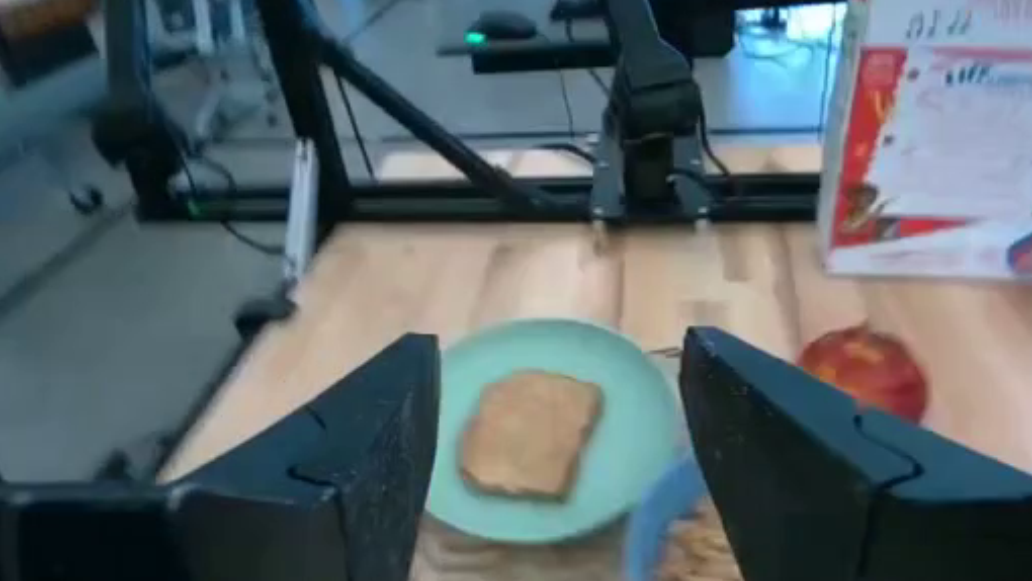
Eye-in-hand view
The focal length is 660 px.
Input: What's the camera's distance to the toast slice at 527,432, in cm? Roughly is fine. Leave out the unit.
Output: 46
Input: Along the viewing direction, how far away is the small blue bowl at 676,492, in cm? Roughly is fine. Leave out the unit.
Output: 36
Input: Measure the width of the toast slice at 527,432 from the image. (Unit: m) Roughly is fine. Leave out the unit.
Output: 0.08
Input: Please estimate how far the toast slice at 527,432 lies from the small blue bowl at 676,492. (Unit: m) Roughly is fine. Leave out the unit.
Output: 0.13
